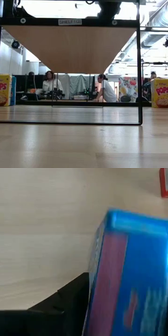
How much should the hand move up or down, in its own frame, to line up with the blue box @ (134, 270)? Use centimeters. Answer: 2.6 cm up.
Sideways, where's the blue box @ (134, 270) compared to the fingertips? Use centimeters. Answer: 0.2 cm right.
